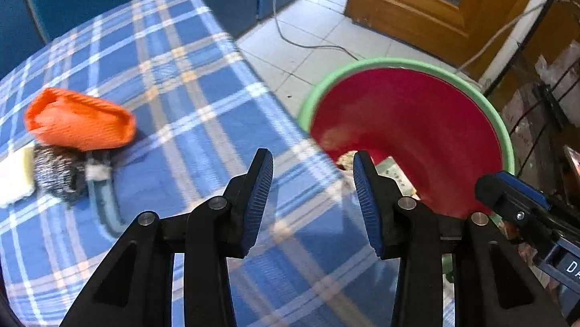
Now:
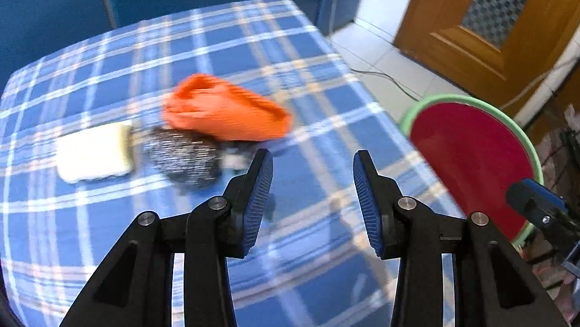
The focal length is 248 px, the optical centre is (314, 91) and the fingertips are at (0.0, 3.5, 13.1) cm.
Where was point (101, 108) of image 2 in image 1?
[20, 133]
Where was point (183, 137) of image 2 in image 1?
[49, 154]
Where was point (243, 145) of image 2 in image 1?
[104, 154]
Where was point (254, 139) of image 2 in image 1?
[103, 147]
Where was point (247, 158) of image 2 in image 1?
[108, 167]
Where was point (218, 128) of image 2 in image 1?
[66, 141]
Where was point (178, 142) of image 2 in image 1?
[46, 158]
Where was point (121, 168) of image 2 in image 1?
[27, 189]
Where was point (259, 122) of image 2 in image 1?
[94, 130]
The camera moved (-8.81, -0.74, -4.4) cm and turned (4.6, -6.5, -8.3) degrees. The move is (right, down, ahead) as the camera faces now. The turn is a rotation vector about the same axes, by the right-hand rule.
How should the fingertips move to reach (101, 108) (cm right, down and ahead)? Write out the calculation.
Same point in image 1: (20, 133)
Lens distortion: too large to triangulate
Depth ~ 19.1 cm
Right of the camera ~ -22.7 cm
Down from the camera ~ 1.8 cm
From the fingertips = (right, down, depth) - fingertips = (-22.7, 1.8, 19.1) - (0.0, 3.5, 13.1) = (-22.7, -1.7, 6.0) cm
Would closing now pinch that exact spot? no
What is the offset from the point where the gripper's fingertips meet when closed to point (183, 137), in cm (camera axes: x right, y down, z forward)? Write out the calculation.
Same point in image 1: (49, 154)
Lens distortion: too large to triangulate
Depth ~ 15.3 cm
Right of the camera ~ -9.1 cm
Down from the camera ~ 3.2 cm
From the fingertips = (right, down, depth) - fingertips = (-9.1, 3.2, 15.3) - (0.0, 3.5, 13.1) = (-9.1, -0.3, 2.2) cm
Would closing now pinch that exact spot? no
